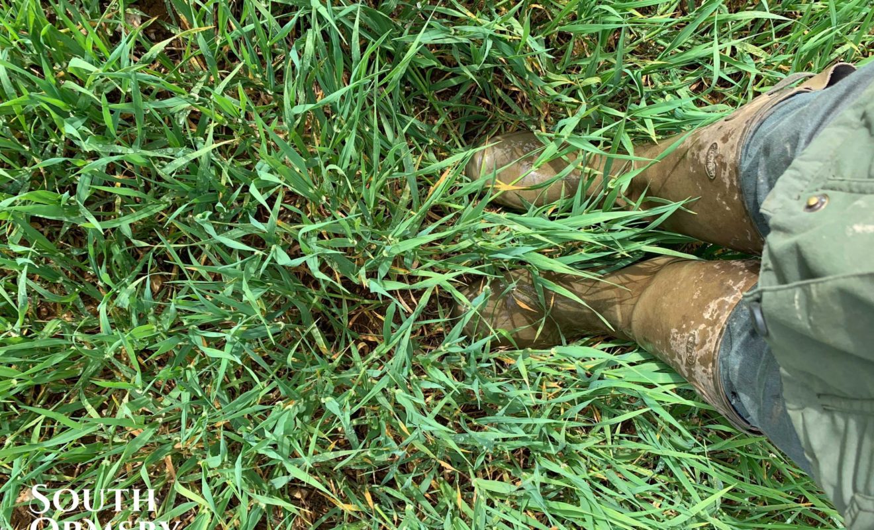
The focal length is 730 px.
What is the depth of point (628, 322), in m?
0.713
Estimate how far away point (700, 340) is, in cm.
61.3
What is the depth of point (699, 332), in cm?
61.5
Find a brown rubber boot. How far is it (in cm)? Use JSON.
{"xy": [661, 178], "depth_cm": 68.4}
